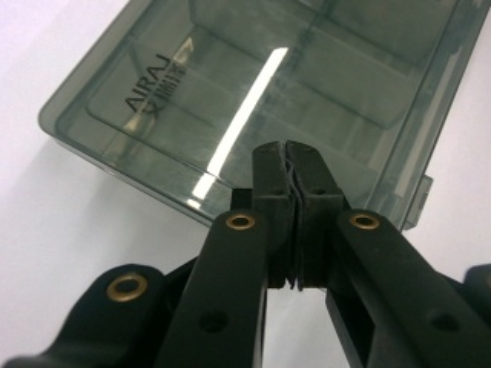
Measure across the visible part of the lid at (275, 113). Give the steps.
Physical span ≈ 16.5 cm
Edge pixels: (42, 113), (445, 113)
Apparent span = 445 − 42 = 403 px
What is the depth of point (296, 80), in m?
0.182
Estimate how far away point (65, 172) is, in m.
0.162
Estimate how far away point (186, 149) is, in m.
0.126
